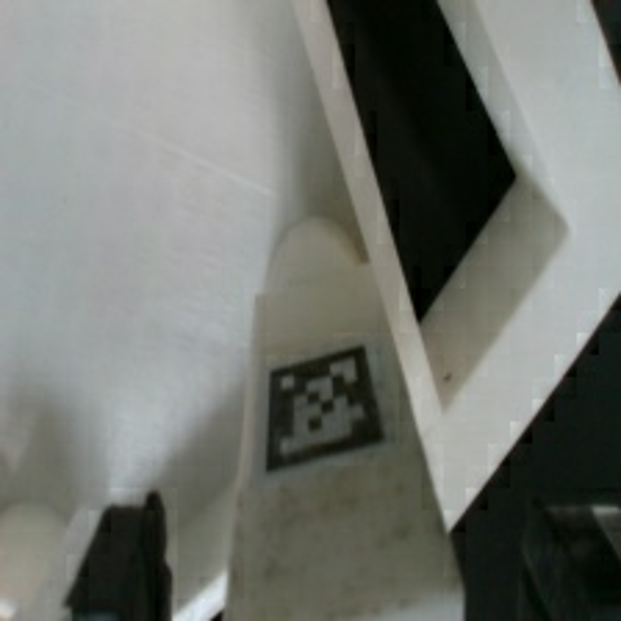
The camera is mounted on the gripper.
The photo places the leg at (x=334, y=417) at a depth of 0.082 m.
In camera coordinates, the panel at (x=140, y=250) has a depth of 0.134 m.
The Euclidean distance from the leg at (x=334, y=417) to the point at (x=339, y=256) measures 0.042 m.
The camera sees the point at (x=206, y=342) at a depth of 0.142 m.
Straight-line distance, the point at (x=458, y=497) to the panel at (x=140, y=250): 0.105 m.
